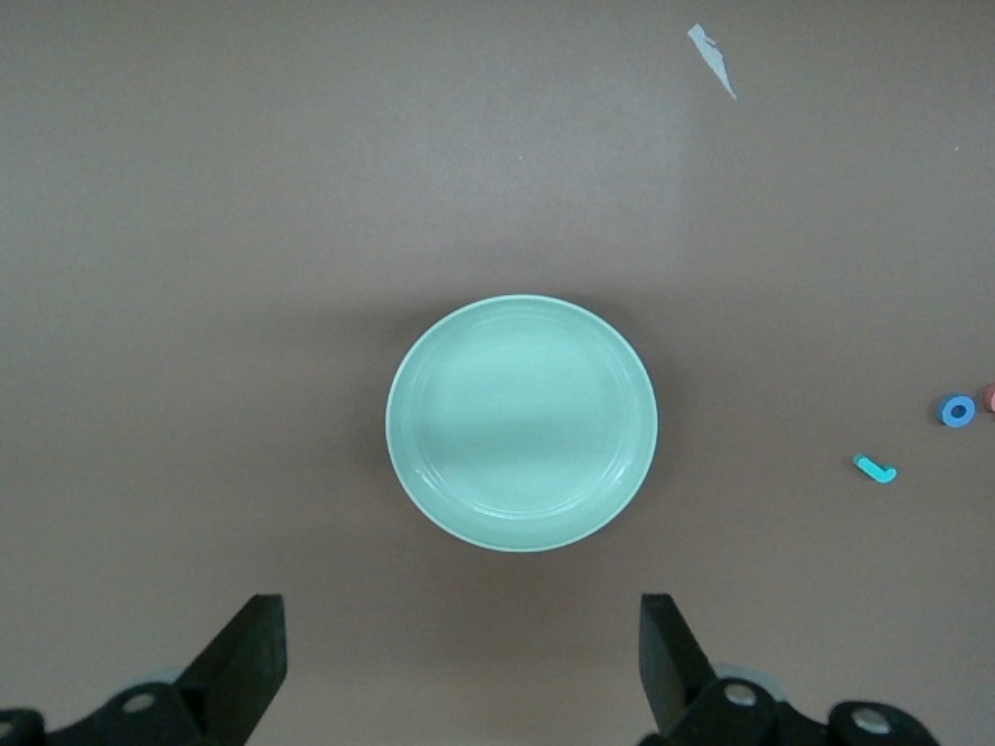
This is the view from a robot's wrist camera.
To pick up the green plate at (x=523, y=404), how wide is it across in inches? 7.8
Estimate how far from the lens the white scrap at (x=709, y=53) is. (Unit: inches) 15.7
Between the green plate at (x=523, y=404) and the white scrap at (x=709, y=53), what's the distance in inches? 10.7
